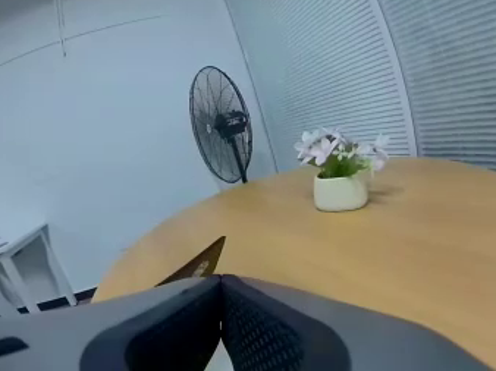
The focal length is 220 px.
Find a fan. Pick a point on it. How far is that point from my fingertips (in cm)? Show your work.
Where the fingertips would meet: pixel (208, 268), depth: about 10.7 cm
Fan: pixel (219, 109), depth: about 147.2 cm
Ahead = object depth - fingertip depth = 147.2 - 10.7 = 136.5 cm
Right of the fingertips: about -1.2 cm
Down from the fingertips: about -42.7 cm
Total distance = sqrt(ahead^2 + right^2 + down^2) = sqrt(136.5^2 + (-1.2)^2 + (-42.7)^2) = 143.0 cm
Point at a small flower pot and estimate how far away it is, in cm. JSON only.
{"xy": [336, 195], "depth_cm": 45.7}
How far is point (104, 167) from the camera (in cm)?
162.3
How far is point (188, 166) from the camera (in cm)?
179.1
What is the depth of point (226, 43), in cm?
178.1
